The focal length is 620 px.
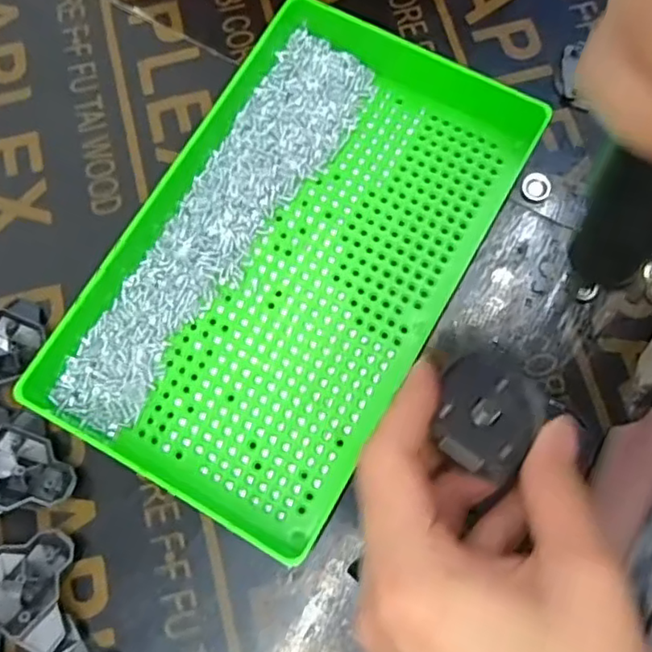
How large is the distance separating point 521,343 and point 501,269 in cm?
4.1

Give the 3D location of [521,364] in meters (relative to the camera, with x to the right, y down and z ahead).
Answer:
(0.099, 0.020, 0.304)

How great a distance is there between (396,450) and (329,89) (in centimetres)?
21.5

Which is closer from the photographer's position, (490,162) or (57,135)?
(490,162)

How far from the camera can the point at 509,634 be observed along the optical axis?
0.167 m

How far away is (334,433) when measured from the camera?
28.8 centimetres

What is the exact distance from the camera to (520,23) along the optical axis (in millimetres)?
358

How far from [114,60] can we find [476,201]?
0.740 feet

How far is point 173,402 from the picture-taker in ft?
0.976

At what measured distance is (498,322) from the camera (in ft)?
1.022

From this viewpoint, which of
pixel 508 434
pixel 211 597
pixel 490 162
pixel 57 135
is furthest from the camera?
pixel 57 135

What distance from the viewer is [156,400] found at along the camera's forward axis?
0.298m

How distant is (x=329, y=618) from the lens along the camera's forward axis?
0.898 ft

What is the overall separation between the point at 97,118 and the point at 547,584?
33.0 cm

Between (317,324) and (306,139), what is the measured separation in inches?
3.90

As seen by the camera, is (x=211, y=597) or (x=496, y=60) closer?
(x=211, y=597)

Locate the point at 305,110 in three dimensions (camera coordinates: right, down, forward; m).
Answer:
(-0.009, -0.112, 0.328)

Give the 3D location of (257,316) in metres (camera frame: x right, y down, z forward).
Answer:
(-0.033, -0.004, 0.307)

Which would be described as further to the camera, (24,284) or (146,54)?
(146,54)

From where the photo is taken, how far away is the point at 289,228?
0.320 metres

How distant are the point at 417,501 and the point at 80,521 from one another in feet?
0.614

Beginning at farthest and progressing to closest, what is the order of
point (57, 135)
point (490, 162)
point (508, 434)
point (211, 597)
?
point (57, 135) > point (490, 162) > point (211, 597) > point (508, 434)

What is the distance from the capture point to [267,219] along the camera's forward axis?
1.044 ft
